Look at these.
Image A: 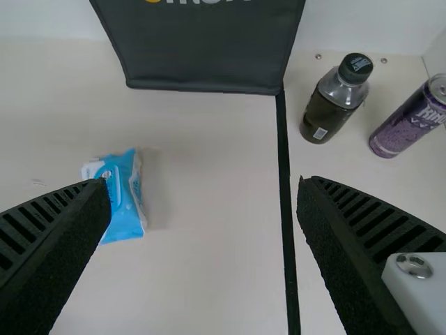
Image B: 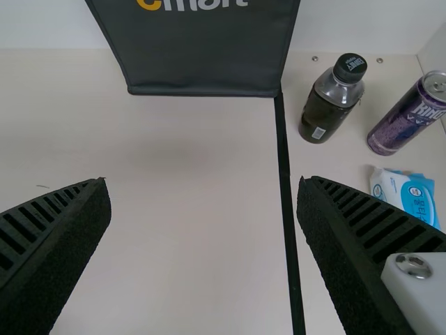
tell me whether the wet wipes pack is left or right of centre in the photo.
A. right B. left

A

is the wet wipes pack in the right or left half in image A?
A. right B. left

B

